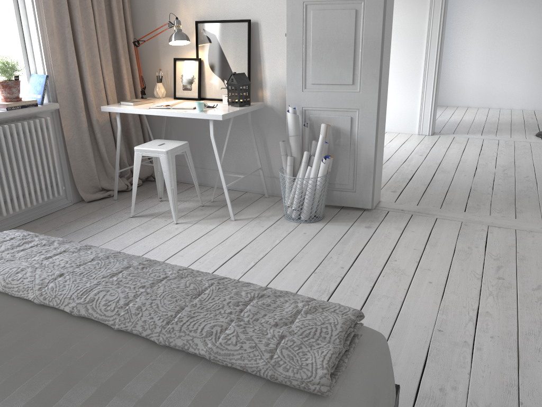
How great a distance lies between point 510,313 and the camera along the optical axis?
226cm

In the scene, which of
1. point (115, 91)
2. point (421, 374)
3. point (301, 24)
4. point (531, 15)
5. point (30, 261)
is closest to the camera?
point (30, 261)

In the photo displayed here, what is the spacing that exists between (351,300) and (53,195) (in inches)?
95.3

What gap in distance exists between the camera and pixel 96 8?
364 centimetres

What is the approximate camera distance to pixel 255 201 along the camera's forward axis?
386 cm

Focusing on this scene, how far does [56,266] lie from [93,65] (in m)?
2.66

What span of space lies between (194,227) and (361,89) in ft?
5.01

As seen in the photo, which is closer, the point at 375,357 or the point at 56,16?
the point at 375,357

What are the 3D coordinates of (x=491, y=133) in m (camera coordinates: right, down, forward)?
(2.93, -0.90, 6.23)

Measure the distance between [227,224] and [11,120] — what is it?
5.49 ft

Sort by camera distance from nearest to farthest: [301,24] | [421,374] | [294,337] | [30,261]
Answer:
1. [294,337]
2. [30,261]
3. [421,374]
4. [301,24]

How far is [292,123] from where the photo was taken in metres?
3.40

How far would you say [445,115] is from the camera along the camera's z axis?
7604mm

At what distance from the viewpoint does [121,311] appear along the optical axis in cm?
124

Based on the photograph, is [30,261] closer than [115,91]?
Yes

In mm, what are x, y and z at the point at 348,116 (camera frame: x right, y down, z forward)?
(561, -614, 3394)

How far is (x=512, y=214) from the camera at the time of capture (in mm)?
3477

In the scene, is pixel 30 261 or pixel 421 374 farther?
pixel 421 374

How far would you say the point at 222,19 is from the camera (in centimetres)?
368

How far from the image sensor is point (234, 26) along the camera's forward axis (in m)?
3.61

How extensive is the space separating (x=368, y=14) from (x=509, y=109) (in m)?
6.04

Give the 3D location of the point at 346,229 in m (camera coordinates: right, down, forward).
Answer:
(0.53, 0.19, 3.27)

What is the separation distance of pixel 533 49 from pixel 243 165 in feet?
20.6
